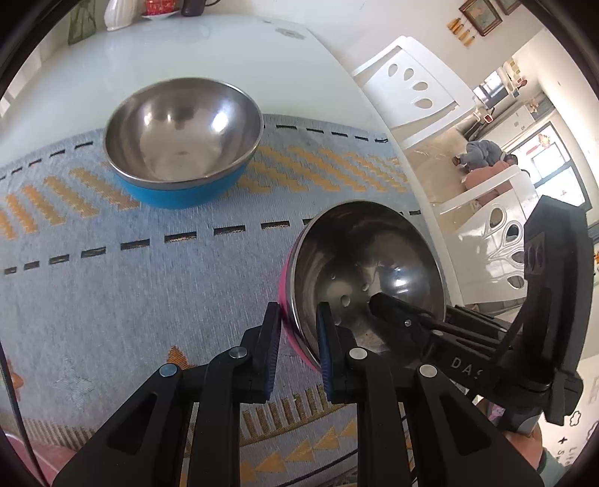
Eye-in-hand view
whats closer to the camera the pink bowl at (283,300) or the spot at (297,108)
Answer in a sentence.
Of the pink bowl at (283,300) and the spot at (297,108), the one in front from the camera's view is the pink bowl at (283,300).
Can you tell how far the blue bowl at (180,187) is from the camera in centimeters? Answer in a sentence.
Measured from the camera, the blue bowl at (180,187) is 12 centimeters away.
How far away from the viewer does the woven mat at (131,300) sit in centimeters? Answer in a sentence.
From the lens, the woven mat at (131,300) is about 14 centimeters away.
